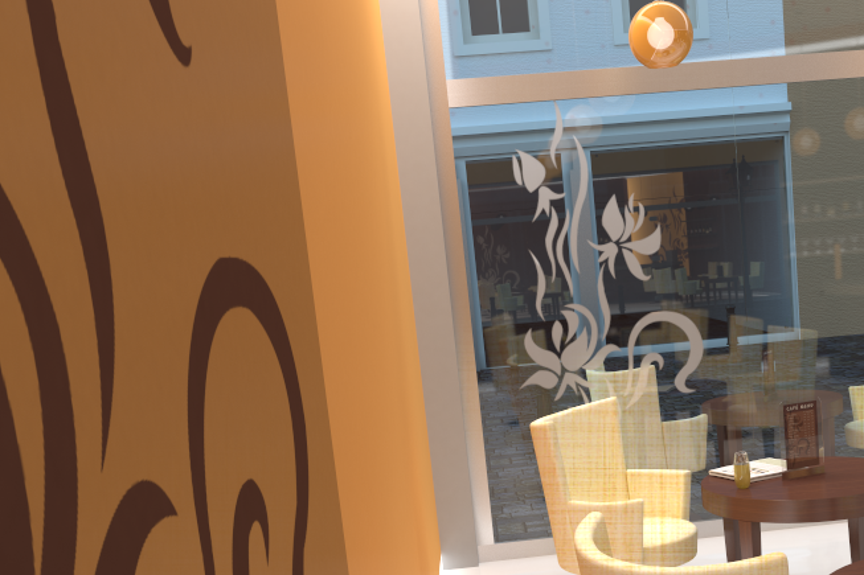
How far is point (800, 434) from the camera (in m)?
4.919
